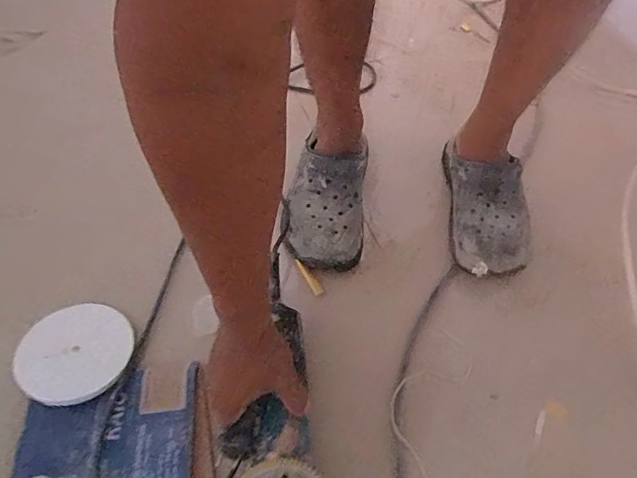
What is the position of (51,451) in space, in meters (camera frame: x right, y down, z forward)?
(-0.272, 0.217, 0.492)

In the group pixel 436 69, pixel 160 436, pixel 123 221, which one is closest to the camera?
pixel 160 436

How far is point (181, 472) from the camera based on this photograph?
48.5cm

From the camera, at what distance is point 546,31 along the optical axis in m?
0.48

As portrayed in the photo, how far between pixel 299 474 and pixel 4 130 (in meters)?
0.61

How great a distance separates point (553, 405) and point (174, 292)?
471 millimetres

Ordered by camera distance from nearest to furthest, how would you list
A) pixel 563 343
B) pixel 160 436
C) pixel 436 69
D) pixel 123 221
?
1. pixel 160 436
2. pixel 563 343
3. pixel 123 221
4. pixel 436 69

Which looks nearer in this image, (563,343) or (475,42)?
(563,343)

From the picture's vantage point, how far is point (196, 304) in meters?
0.59

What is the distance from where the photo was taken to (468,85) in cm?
80.1

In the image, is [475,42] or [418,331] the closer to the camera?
[418,331]

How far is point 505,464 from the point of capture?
49.9 centimetres

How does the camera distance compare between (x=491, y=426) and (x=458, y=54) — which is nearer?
(x=491, y=426)

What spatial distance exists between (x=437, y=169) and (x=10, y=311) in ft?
1.95

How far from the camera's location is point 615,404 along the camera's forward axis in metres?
0.52

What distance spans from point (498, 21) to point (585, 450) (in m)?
0.77

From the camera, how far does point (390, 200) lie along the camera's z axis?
67.9 cm

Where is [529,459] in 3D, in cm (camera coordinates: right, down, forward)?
(23.1, 24.0, 50.1)

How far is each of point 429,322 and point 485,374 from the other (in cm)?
8.7

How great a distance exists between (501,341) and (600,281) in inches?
6.54

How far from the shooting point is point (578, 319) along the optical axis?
22.42 inches

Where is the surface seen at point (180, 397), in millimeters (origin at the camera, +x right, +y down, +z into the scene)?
(-150, 173, 520)

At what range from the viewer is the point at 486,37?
88.1 cm
